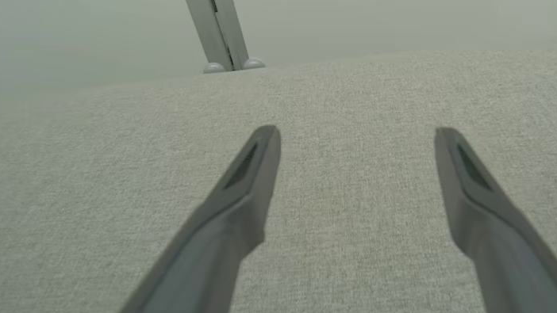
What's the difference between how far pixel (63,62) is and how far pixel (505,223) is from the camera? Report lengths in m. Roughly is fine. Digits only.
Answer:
0.68
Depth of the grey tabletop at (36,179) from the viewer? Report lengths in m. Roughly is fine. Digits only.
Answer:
0.33
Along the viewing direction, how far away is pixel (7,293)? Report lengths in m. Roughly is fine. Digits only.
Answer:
0.25
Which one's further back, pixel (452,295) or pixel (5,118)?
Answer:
pixel (5,118)
